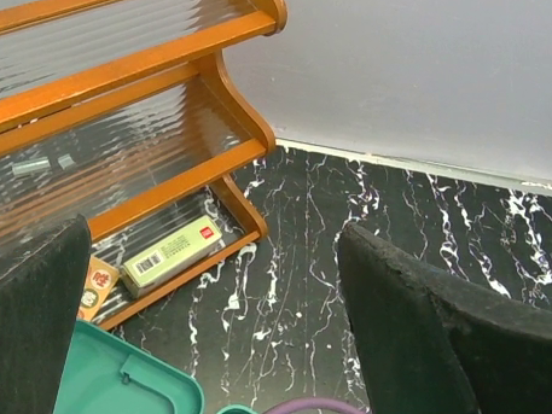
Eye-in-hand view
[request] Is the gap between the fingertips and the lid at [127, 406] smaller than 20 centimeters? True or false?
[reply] False
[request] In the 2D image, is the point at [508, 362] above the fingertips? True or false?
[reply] False
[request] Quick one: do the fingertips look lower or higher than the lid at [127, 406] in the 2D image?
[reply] Higher
